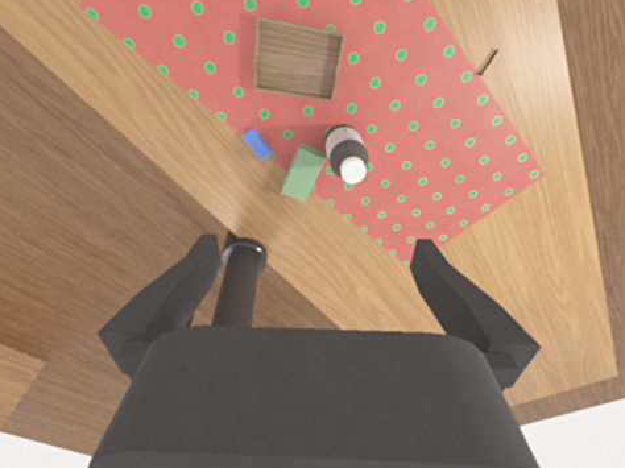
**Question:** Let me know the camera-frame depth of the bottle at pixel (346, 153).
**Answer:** The camera is 38.5 centimetres from the bottle at pixel (346, 153).

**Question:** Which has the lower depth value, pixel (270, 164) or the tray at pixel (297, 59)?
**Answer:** Looks like the tray at pixel (297, 59).

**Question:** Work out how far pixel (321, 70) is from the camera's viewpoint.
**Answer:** Depth: 40.2 centimetres.

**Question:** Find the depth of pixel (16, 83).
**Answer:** 115.3 centimetres.

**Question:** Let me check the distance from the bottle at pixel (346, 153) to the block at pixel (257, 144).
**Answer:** About 14.4 centimetres, straight-line.

